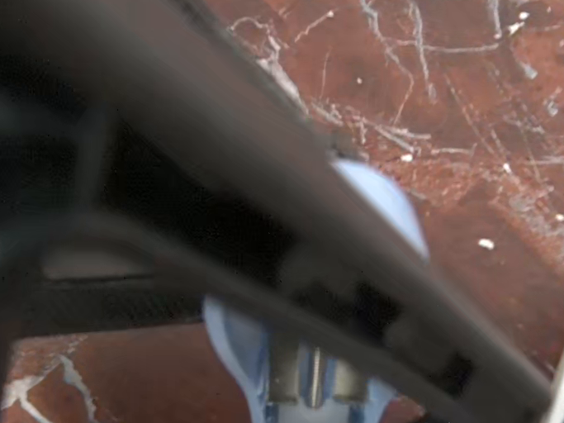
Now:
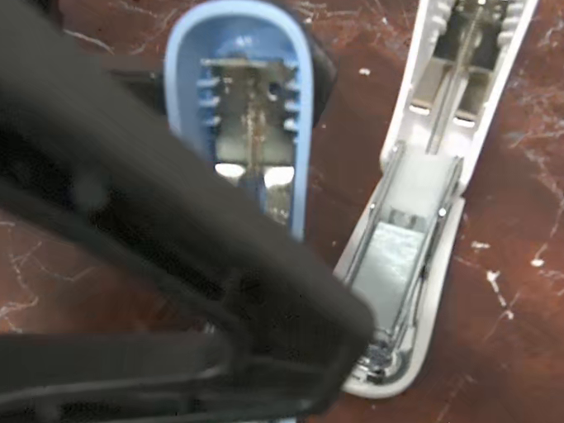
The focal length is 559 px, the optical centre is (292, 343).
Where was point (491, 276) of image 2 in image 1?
out of view
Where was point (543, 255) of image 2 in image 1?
out of view
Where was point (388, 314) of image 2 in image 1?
out of view
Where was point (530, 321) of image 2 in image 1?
out of view
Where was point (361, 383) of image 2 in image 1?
out of view
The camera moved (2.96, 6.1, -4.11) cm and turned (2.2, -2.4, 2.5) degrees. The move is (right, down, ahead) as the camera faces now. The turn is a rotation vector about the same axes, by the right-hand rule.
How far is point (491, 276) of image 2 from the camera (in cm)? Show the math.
Match in image 1: out of view, so can't triangulate
Depth: about 14.3 cm
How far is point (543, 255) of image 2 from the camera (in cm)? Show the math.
Match in image 1: out of view, so can't triangulate
Depth: about 14.4 cm
